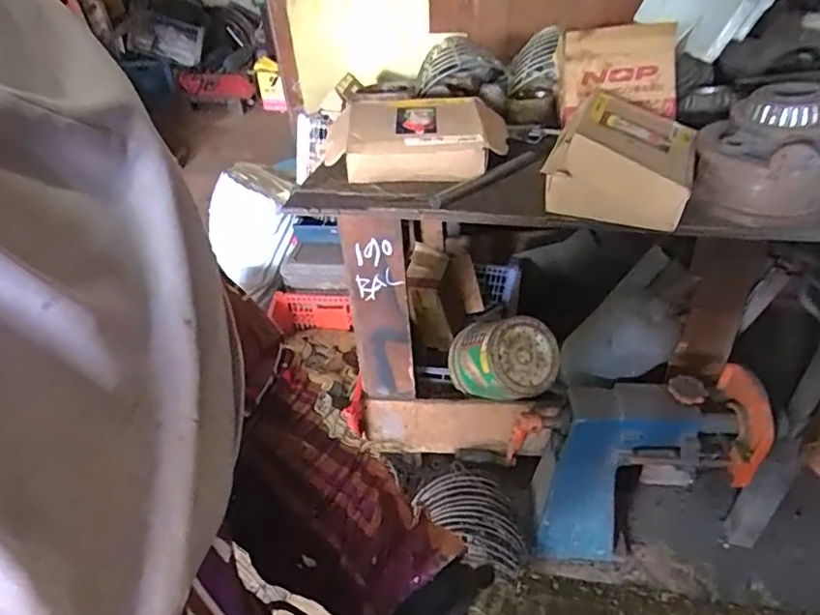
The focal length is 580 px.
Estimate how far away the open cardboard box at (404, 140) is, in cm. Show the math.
Endpoints: (324, 144), (508, 138)
Actual span ≈ 36.8 cm
Apparent span = √((508 - 324)² + (144 - 138)²) = 184 px
Depth = focal length · actual span / apparent span = 580 · 36.8 / 184 = 116.0 cm
